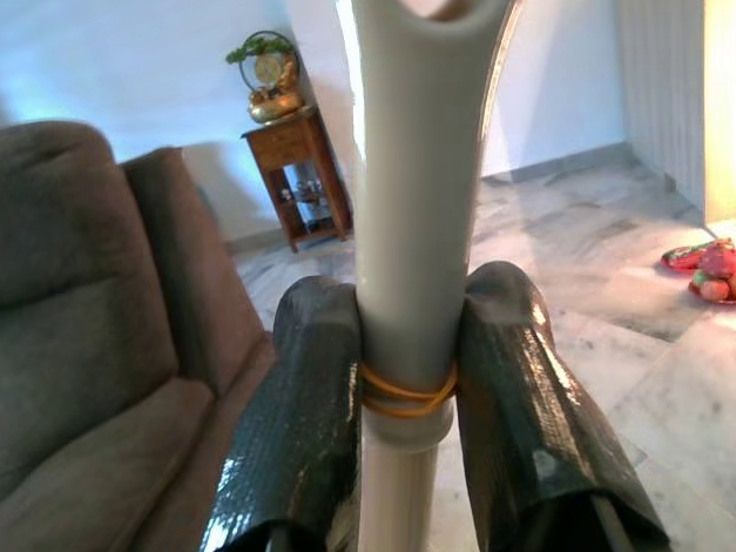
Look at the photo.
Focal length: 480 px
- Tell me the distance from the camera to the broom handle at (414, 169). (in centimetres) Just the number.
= 6.9
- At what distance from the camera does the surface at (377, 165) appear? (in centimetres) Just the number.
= 6.9
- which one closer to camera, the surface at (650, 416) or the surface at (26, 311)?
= surface at (26, 311)
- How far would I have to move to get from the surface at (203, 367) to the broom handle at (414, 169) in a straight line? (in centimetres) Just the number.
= 81.5
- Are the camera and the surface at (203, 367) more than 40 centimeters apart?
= Yes
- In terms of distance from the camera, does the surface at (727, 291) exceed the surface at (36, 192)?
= Yes
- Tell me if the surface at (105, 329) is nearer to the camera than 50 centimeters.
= No
